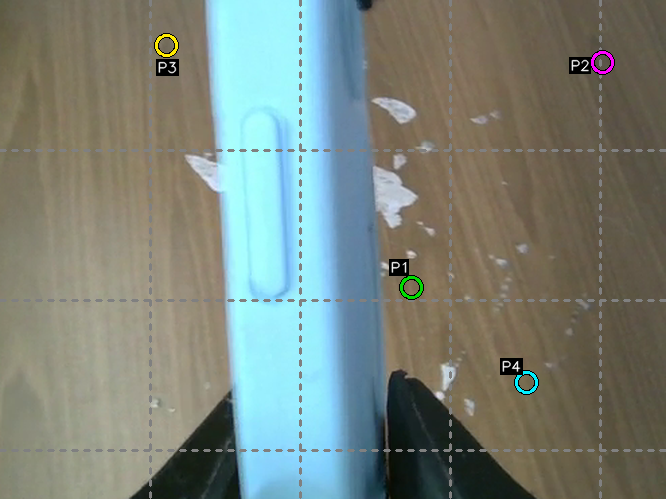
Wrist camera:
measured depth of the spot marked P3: 34 cm.
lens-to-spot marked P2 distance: 34 cm.
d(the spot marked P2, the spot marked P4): 21 cm.
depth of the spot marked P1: 29 cm.
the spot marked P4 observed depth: 28 cm.
